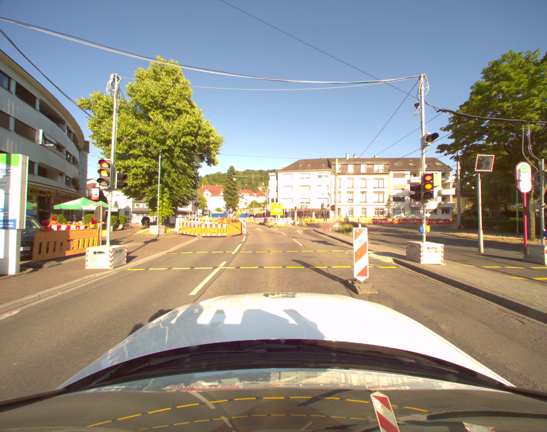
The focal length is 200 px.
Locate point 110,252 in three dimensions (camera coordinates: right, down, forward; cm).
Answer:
(-501, 112, 615)

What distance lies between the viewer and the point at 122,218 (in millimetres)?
21256

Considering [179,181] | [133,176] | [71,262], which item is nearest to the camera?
[71,262]

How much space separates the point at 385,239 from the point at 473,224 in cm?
1857

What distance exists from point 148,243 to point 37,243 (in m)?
5.27

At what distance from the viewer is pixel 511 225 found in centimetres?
1997

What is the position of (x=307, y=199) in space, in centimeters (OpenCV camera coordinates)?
(720, -360, 4879)

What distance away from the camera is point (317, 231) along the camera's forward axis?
20.1 metres

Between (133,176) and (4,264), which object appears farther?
(133,176)

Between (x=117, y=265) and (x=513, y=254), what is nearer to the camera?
(x=117, y=265)

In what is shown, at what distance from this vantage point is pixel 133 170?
13934 millimetres

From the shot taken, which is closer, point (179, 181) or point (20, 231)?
point (20, 231)

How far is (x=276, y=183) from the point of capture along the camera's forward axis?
5081 centimetres

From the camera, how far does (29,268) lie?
5.65 metres

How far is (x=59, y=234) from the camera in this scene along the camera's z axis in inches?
271

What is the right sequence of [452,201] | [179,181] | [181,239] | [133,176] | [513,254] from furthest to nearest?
[452,201] → [179,181] → [133,176] → [181,239] → [513,254]

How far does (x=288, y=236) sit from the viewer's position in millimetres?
15762

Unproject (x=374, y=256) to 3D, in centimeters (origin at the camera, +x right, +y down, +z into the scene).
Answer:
(360, 154, 759)

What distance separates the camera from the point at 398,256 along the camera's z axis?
7280mm

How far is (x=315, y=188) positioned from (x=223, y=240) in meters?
38.1

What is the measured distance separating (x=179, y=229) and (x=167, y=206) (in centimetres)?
252

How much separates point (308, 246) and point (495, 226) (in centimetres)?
2816

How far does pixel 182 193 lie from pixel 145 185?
173 inches
